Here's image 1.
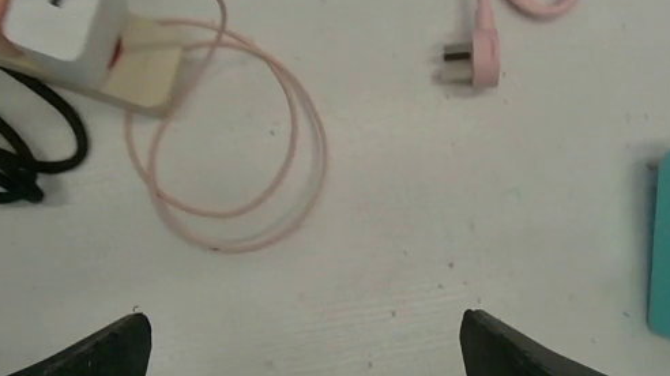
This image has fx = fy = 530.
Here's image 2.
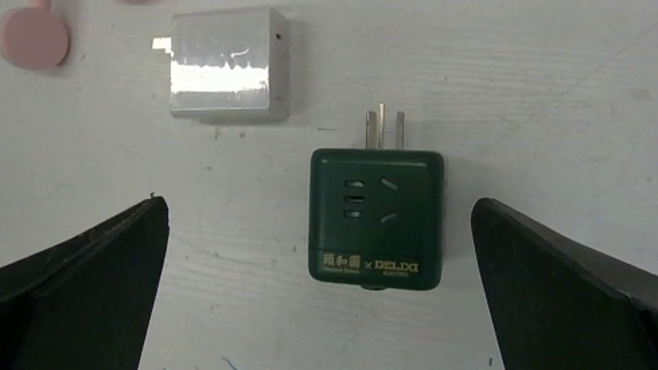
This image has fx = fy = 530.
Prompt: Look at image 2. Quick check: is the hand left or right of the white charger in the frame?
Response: right

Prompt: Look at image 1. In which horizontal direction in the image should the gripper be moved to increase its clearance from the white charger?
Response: right

